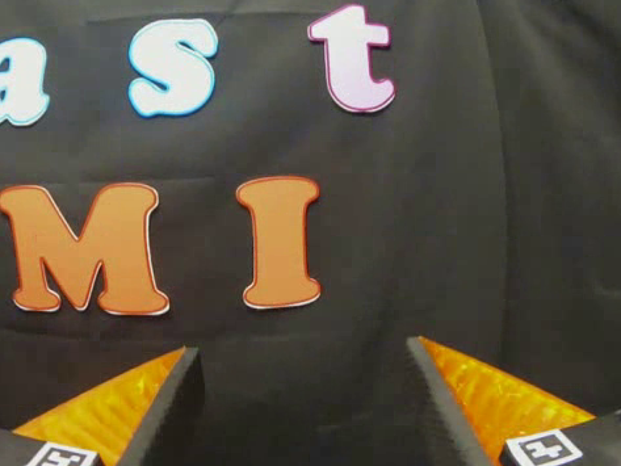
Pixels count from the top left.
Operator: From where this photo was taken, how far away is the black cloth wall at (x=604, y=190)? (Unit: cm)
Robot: I'd estimate 83.7cm.
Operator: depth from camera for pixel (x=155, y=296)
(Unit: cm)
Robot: 89.0cm from the camera.
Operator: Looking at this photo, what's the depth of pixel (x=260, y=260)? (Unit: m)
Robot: Pixel (x=260, y=260) sits about 0.931m away.
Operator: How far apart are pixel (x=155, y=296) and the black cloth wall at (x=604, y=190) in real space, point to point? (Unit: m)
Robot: Roughly 1.083m in a straight line.
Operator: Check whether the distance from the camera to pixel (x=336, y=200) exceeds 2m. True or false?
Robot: false
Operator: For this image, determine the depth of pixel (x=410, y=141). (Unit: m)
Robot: Roughly 0.991m from the viewpoint.
